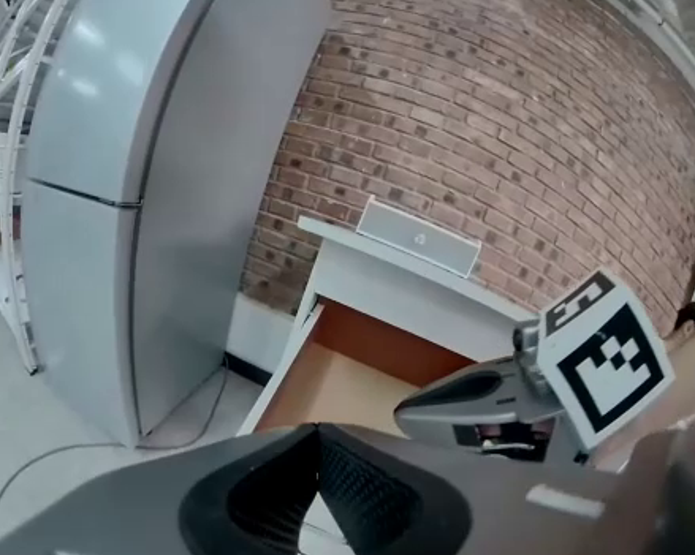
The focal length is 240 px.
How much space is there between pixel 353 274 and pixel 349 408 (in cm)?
22.0

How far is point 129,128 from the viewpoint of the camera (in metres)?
0.241

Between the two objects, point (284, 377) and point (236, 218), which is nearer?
point (284, 377)

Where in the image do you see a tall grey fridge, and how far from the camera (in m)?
(165,179), 0.355 m

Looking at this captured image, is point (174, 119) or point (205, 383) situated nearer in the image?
point (174, 119)

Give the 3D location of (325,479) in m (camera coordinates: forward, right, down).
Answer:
(0.080, -0.007, 0.086)

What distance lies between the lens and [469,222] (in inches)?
31.45

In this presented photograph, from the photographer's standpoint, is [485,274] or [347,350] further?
[485,274]

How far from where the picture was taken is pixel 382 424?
0.347 meters

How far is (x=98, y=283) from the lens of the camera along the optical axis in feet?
0.962

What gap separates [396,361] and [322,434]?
0.354 m

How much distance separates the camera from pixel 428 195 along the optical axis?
799mm

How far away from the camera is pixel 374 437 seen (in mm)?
82

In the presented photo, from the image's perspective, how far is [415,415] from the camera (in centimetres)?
16.1

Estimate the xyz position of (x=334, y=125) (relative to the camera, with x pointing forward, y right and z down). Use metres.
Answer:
(0.785, -0.034, -0.541)

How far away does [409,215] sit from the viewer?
0.469 metres

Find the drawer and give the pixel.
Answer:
[339,369]

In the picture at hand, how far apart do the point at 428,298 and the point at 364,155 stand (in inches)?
26.25

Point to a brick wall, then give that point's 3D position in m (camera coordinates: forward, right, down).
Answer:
(496, 130), at (0.732, 0.530, -0.528)

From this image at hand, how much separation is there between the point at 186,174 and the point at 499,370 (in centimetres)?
57.4
